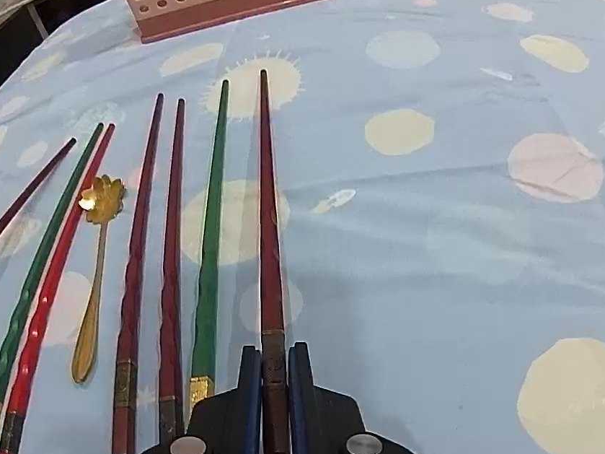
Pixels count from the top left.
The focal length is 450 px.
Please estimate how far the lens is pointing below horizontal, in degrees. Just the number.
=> 48
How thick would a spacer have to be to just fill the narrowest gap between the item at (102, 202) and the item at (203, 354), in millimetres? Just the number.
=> 45
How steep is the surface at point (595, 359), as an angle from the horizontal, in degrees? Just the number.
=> 0
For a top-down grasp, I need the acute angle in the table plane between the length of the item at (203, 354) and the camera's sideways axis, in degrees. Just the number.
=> 89
